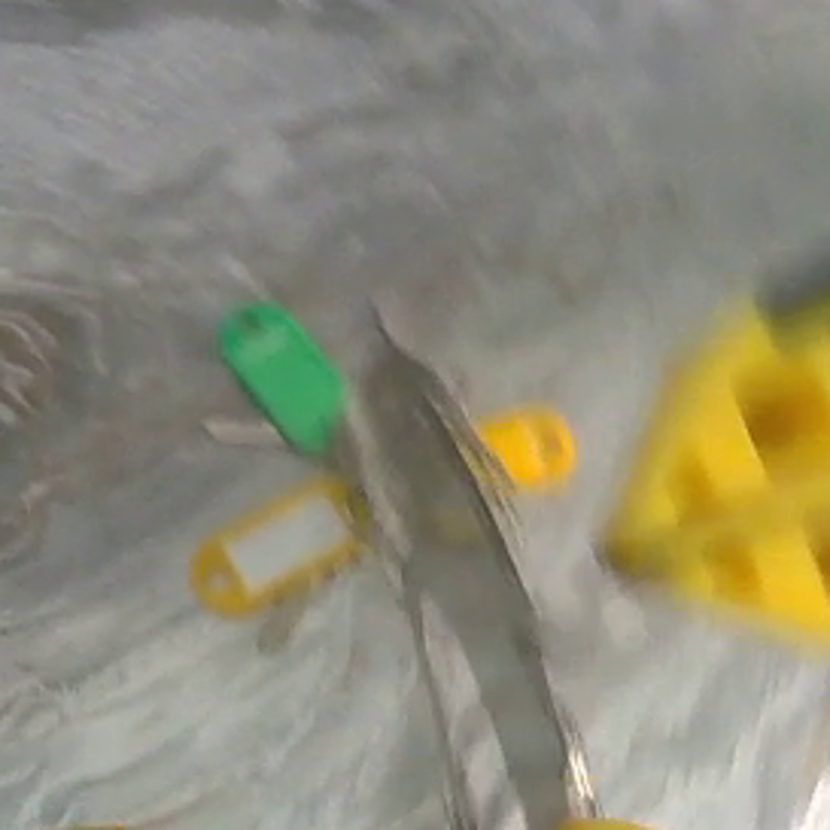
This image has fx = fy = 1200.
Sliding the green tag over to the yellow-headed key would move it in the image in this vertical direction: down.
Horizontal centring requires the yellow-headed key to move toward the right.
